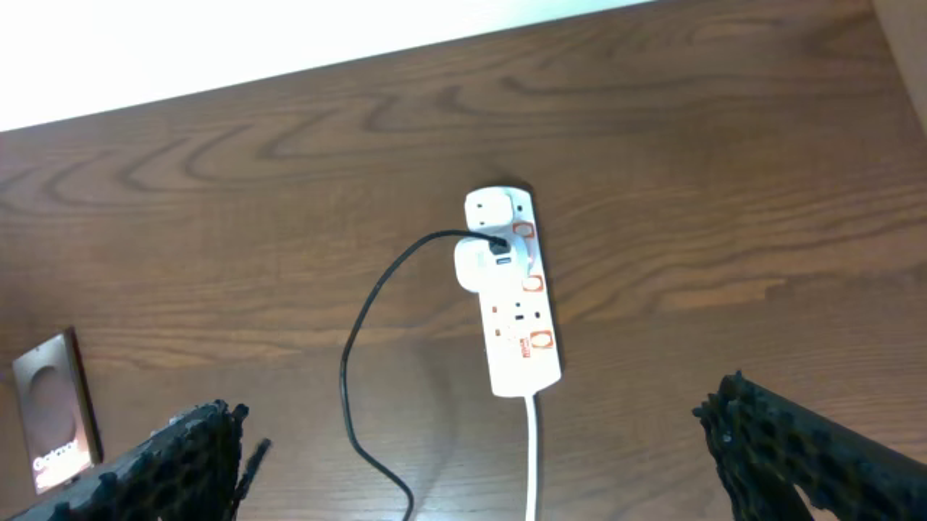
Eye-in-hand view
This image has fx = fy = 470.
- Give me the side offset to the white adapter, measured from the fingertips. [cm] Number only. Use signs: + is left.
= -3.8
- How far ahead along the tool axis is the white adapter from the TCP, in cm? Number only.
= 31.2
